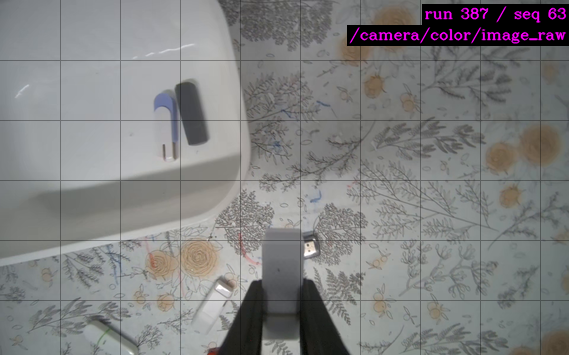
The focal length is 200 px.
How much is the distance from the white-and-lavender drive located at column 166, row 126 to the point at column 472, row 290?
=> 13.5 inches
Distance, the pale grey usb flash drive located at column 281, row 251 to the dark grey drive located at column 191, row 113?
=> 6.3 inches
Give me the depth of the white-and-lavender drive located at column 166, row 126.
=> 7.4 inches
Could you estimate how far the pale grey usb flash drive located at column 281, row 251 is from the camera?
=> 3.3 inches
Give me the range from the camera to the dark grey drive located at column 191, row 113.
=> 7.4 inches
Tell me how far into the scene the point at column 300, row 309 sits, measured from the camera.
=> 3.4 inches
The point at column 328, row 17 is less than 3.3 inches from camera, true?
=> no
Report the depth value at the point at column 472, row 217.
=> 7.9 inches
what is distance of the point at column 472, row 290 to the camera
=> 8.1 inches
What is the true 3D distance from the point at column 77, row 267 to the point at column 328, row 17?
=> 13.7 inches
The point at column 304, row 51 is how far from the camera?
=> 7.6 inches
